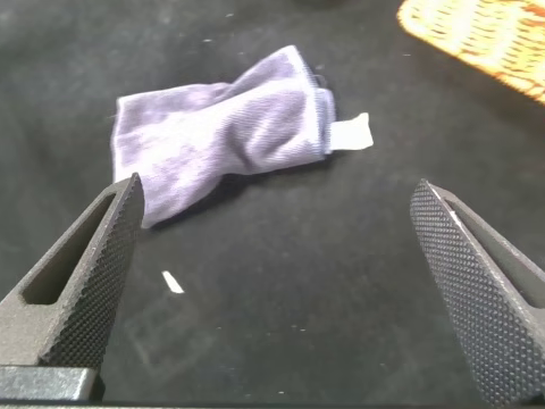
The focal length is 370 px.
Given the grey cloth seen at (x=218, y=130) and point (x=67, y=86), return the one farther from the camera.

It would be point (x=67, y=86).

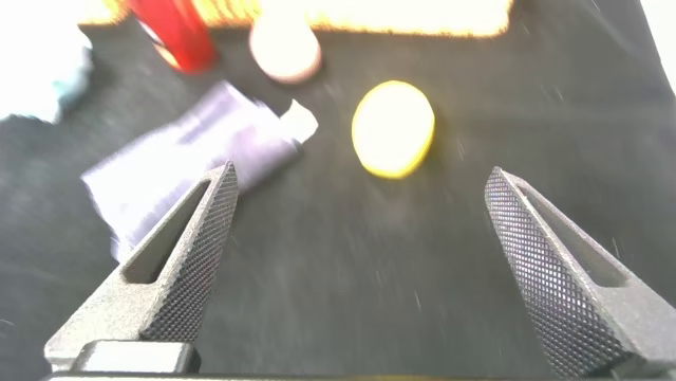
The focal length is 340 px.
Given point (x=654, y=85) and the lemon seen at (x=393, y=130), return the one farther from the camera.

It would be point (x=654, y=85).

